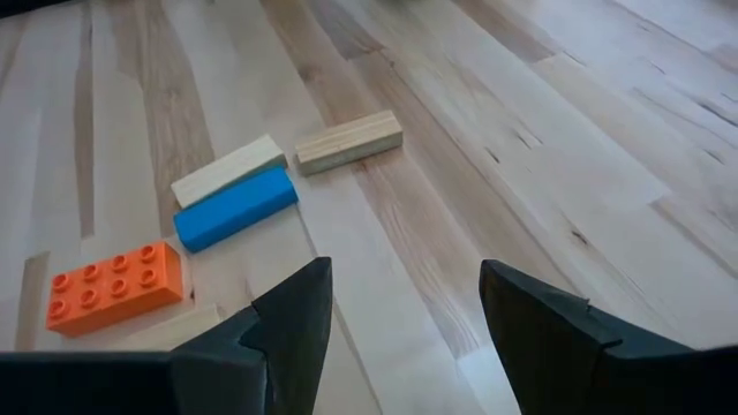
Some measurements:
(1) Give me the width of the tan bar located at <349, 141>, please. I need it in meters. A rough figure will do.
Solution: 0.03 meters.
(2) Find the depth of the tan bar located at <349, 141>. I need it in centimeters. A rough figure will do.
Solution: 26 centimeters.
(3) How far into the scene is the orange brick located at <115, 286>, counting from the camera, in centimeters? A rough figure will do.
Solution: 20 centimeters.
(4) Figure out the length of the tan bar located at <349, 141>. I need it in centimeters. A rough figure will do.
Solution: 8 centimeters.
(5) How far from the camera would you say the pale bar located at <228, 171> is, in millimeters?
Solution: 253 millimeters.
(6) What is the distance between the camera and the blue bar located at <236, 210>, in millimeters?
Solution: 234 millimeters.
